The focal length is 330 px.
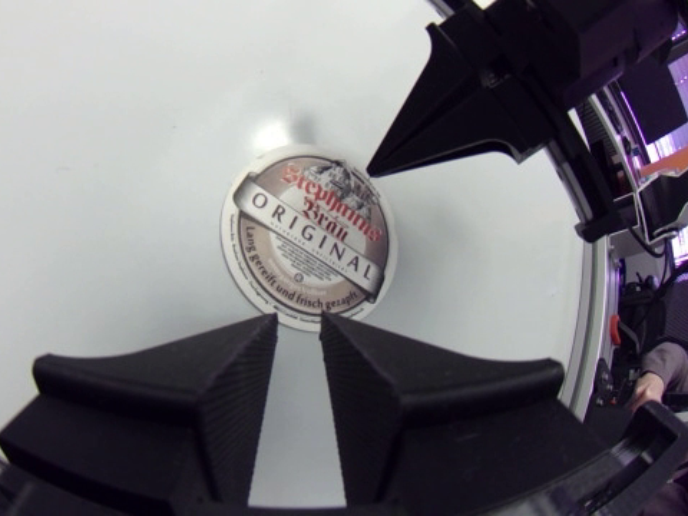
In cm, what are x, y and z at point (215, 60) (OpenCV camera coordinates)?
(-7.3, -11.7, 15.6)

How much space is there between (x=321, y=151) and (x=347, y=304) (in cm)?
8.7

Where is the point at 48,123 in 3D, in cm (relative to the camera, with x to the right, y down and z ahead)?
(-14.8, -6.6, 10.3)

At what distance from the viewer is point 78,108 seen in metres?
0.112

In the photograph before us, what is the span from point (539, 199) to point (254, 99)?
12.19 inches

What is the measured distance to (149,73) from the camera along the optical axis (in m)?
0.135

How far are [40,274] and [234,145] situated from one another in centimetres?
11.7

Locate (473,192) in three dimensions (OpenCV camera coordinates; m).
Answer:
(0.106, -0.050, 0.244)

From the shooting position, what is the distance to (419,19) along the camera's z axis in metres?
0.281

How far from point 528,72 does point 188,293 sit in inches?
6.83

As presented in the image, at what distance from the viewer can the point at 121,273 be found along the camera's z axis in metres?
0.117

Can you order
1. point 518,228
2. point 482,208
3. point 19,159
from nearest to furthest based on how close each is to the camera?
point 19,159 < point 482,208 < point 518,228

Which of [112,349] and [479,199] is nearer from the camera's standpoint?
[112,349]

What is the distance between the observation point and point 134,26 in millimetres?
132

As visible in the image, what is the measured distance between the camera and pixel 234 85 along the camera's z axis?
6.28 inches

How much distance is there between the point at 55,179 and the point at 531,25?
0.726 ft

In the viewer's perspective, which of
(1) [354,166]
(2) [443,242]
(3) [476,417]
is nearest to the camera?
(3) [476,417]

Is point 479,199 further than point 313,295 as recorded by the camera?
Yes

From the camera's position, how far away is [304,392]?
0.489 feet

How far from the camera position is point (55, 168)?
0.104m

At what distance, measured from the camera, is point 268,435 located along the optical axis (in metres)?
0.136

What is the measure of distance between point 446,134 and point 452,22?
0.053 meters

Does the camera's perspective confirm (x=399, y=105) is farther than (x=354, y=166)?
Yes
